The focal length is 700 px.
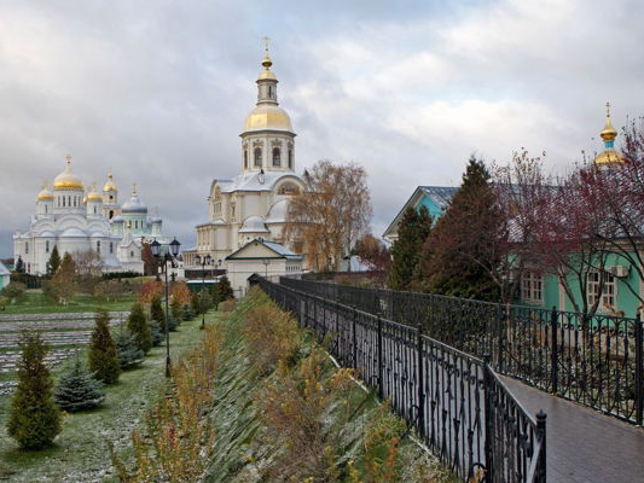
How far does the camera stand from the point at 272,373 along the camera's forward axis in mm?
9588

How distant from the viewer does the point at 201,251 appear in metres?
73.0

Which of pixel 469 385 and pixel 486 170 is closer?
pixel 469 385

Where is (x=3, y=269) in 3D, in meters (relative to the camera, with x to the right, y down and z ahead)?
(-27.01, 2.41, 59.53)

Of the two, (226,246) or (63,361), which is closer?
(63,361)

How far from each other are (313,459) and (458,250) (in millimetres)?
13545

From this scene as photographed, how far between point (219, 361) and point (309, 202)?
31.8m

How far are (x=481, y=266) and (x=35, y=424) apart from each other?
1244cm

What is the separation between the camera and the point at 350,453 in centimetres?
562

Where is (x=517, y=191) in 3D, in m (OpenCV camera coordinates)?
(6.06, -1.55, 21.64)

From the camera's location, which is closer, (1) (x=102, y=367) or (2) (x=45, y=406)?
(2) (x=45, y=406)

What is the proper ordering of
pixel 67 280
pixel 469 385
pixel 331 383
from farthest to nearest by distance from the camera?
1. pixel 67 280
2. pixel 331 383
3. pixel 469 385

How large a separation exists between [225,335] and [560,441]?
51.7ft

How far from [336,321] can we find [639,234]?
8391mm

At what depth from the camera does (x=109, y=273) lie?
70.9m

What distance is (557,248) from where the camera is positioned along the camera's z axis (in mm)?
15700

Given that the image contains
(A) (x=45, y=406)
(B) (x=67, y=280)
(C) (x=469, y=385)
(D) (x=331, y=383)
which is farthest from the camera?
(B) (x=67, y=280)

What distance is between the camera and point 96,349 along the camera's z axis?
47.9ft

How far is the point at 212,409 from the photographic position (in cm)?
1077

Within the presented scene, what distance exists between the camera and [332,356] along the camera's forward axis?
397 inches

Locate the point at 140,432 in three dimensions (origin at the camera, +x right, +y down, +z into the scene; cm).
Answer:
(-266, 281, 1028)

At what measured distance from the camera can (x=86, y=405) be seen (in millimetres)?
11957

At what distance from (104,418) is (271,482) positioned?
6.66 meters
